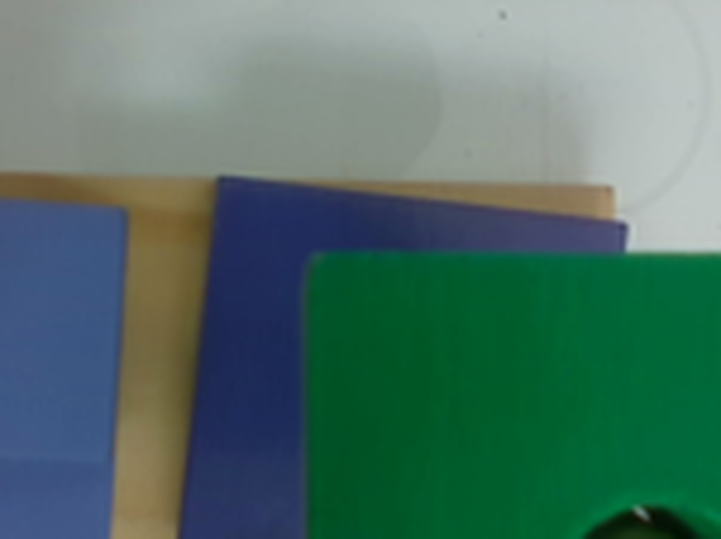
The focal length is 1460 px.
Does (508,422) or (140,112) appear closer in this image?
(508,422)

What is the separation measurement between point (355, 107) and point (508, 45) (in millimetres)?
35

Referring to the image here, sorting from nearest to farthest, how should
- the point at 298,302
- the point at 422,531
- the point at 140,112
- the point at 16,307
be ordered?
the point at 422,531, the point at 16,307, the point at 298,302, the point at 140,112

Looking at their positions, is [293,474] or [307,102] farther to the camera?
[307,102]

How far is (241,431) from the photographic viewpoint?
0.28 metres

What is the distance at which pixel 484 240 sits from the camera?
280mm

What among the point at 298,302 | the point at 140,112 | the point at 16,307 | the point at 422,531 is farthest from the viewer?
the point at 140,112

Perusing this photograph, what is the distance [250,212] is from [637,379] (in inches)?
6.89

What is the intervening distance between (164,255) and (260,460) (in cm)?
4.5

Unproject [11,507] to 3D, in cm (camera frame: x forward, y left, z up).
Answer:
(22.5, 5.5, -3.7)

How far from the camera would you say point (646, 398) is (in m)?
0.10

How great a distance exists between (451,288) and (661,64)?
0.742ft

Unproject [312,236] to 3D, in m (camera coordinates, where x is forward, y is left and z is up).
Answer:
(0.275, 0.009, 0.006)

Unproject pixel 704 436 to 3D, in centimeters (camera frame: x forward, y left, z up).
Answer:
(10.5, -2.4, -1.2)

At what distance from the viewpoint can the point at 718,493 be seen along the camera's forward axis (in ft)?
0.34

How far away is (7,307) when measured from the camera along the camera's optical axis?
0.708 ft

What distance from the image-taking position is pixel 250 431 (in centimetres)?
27.6

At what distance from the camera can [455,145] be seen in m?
0.31

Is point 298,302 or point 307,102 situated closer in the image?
point 298,302

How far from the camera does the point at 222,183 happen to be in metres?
0.27

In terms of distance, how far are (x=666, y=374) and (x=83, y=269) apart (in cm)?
13.0

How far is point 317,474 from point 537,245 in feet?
0.60

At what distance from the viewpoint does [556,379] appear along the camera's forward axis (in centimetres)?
10.4
